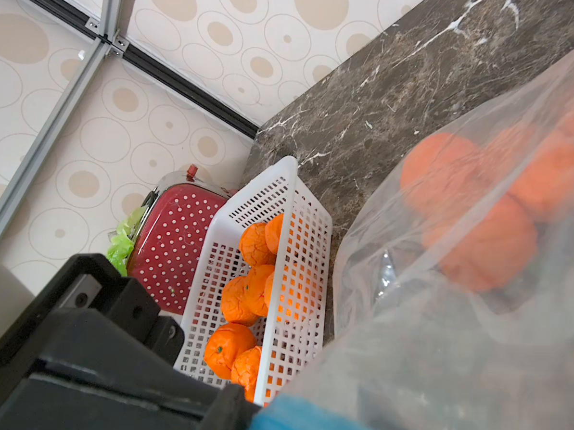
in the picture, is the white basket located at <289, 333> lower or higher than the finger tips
higher
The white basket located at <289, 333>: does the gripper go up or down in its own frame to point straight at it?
down
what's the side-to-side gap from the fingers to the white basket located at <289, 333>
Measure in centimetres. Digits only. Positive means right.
-1.6
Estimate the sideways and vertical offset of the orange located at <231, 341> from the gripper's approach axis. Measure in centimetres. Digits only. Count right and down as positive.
-10.0, 25.7
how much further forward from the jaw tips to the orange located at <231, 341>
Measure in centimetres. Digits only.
26.2
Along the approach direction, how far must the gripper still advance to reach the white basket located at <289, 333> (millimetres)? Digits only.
188
